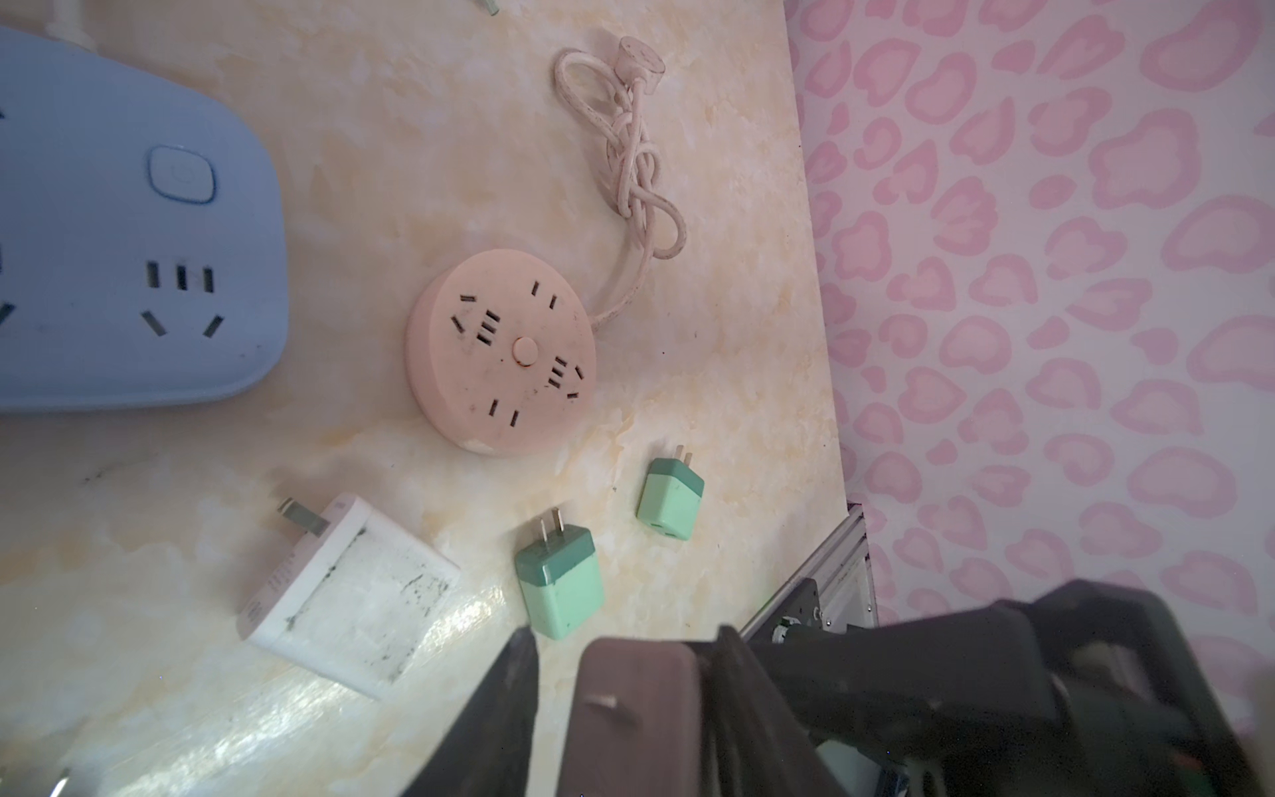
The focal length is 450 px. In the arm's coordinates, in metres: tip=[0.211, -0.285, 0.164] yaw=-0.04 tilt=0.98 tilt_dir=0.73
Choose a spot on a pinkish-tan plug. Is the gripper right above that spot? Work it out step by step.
Pinkish-tan plug: at (633, 698)
Going straight down, the gripper lands at: (398, 565)
Offset right in the image ≈ -0.015 m (measured in the arm's xy plane; from this camera angle, the point appears right of the landing spot)
Offset up in the image ≈ 0.001 m
Image right, in the arm's axes = (cos(yaw), sin(yaw)) = (cos(-0.04), sin(-0.04)) = (0.999, -0.040)
Image up, in the arm's axes = (-sin(yaw), cos(yaw)) = (0.040, 0.999)
Move = offset right × image right + offset up × image up = -0.015 × (0.999, -0.040) + 0.001 × (0.040, 0.999) = (-0.015, 0.002) m
Target = tip + move = (0.211, -0.285) + (-0.015, 0.002) = (0.196, -0.283) m
Distance to move = √((-0.015)² + 0.002²) = 0.015 m
Lined up (within 0.02 m)? 0.015 < 0.02, so yes
